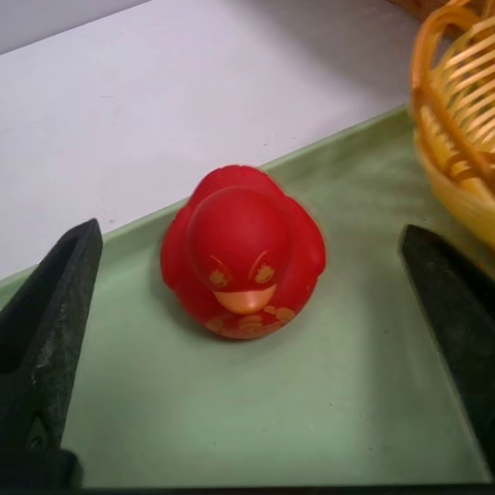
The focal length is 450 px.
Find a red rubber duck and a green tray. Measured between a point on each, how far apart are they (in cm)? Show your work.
Red rubber duck: at (242, 248), depth ≈ 10.4 cm
Green tray: at (318, 404), depth ≈ 11.6 cm
Offset across the image ≈ 4.6 cm
Depth offset = 11.6 − 10.4 = 1.2 cm
Distance = √(offset across the image² + depth offset²) = √(4.6² + 1.2²) = 4.8 cm
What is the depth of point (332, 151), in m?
0.156
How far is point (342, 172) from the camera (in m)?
0.160
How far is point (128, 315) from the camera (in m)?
0.139
